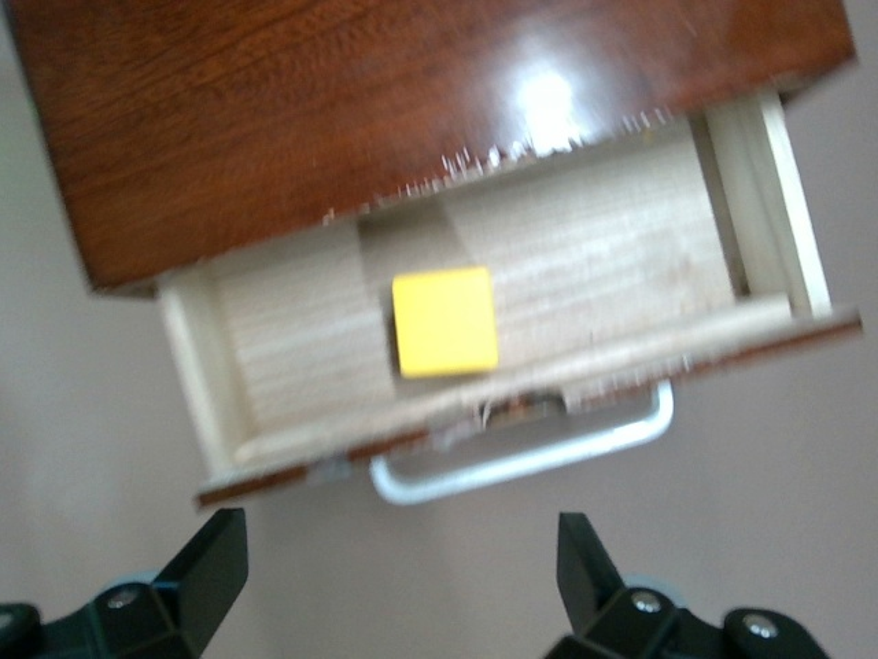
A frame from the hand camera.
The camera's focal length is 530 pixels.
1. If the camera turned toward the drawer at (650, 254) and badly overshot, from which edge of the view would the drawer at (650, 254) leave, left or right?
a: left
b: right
a
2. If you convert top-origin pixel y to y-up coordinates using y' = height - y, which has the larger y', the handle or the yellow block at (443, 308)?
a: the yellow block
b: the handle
a
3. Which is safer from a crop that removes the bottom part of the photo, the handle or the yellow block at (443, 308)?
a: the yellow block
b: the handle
a
